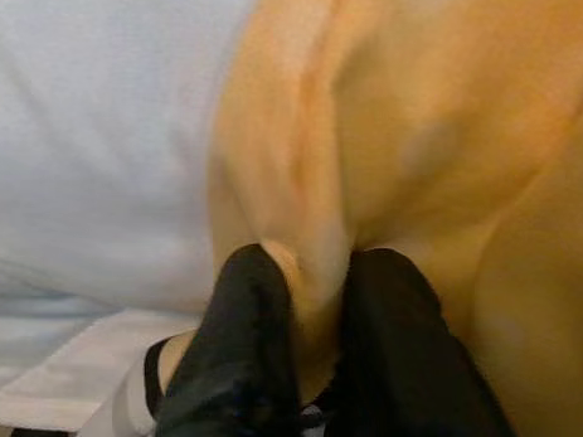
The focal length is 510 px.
1. Verify: the surface at (427, 302) has smaller depth from the camera than the surface at (181, 183). Yes or no?
Yes.
2. Verify: the surface at (88, 307) has smaller depth from the camera than the surface at (388, 20). Yes or no?
No.
3. Please report the distance between the lens and the surface at (465, 47). Roughly is fine.
About 71 mm.
